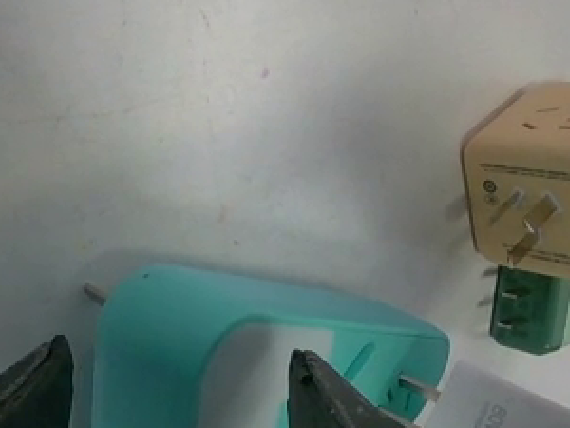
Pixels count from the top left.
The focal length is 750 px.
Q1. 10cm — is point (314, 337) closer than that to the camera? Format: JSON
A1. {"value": false}

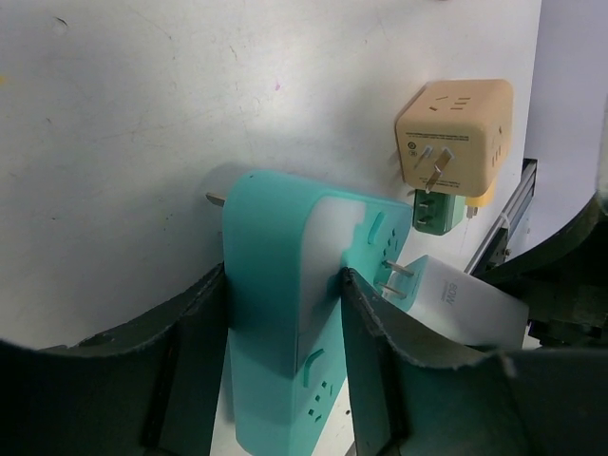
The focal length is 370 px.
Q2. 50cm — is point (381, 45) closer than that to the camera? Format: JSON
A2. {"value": true}

